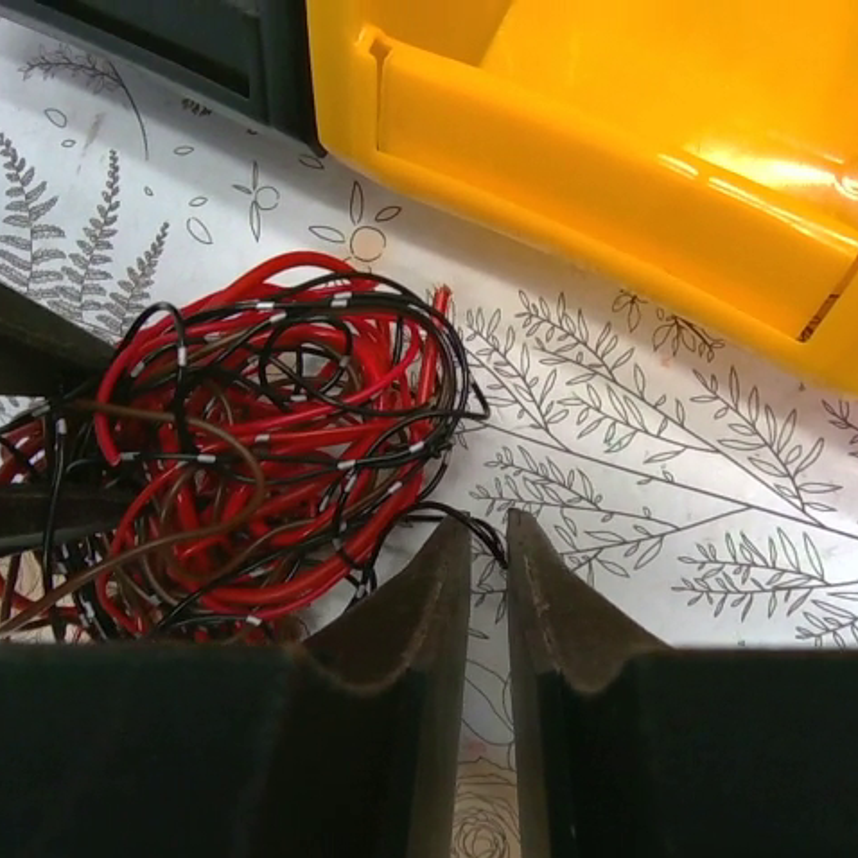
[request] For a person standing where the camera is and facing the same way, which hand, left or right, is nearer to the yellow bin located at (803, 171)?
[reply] Right.
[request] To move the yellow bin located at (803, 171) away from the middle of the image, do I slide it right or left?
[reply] Right.
